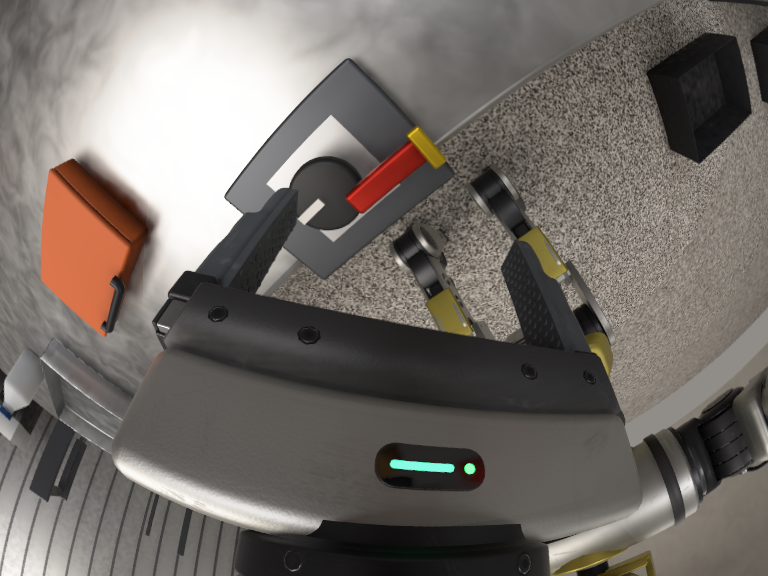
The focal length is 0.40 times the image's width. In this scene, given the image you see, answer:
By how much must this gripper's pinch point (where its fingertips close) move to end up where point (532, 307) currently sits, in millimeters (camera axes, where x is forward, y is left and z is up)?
(-30, -52, -38)

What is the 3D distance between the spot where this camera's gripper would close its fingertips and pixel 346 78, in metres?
0.121

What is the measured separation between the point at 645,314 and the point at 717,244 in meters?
0.803

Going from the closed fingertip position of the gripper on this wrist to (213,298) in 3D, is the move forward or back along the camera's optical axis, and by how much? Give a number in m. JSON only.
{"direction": "back", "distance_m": 0.088}

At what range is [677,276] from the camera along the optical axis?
137.3cm

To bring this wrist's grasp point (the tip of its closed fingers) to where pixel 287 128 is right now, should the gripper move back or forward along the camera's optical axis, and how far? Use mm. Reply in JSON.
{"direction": "forward", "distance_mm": 44}

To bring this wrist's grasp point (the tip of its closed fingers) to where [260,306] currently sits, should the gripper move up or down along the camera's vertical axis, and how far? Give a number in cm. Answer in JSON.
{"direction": "down", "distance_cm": 3.3}

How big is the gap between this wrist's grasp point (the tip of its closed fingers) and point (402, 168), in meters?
0.040

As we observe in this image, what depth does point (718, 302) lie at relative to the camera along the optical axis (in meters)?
1.556

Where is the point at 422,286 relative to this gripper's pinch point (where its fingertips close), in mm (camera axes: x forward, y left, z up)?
(559, -78, -26)

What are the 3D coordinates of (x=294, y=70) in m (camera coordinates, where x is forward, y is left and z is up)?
(0.178, 0.065, 0.158)

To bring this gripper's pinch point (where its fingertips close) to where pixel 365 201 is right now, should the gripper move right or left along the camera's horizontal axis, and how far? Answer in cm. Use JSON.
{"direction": "left", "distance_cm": 2.2}

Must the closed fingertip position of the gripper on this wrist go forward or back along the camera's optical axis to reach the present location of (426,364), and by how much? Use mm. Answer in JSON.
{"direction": "back", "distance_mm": 88}

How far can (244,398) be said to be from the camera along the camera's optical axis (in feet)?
0.152

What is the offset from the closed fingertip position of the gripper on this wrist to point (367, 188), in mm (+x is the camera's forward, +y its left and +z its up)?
(21, 21, 28)

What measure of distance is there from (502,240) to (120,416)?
4.607 feet

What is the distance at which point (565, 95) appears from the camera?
848 millimetres

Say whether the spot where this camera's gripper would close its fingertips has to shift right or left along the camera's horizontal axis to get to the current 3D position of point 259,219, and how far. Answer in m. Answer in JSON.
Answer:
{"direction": "left", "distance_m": 0.060}

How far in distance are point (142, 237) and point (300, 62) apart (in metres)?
0.223

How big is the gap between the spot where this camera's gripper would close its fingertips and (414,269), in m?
0.575
